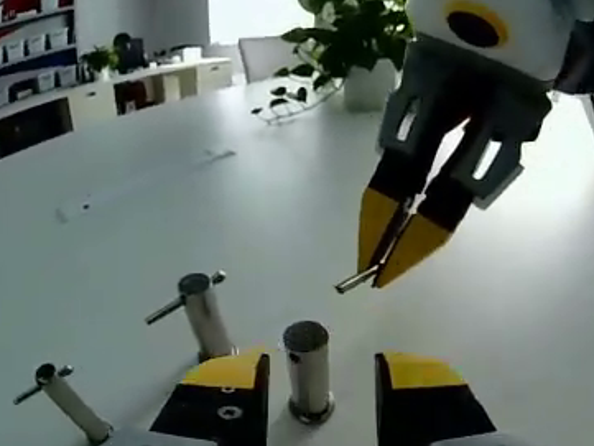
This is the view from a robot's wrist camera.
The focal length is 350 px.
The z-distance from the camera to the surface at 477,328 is 22 cm.
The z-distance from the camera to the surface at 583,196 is 38 cm.
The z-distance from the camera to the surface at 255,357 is 11 cm.
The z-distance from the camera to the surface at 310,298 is 26 cm.
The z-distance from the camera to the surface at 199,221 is 37 cm.
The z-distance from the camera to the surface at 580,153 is 54 cm.
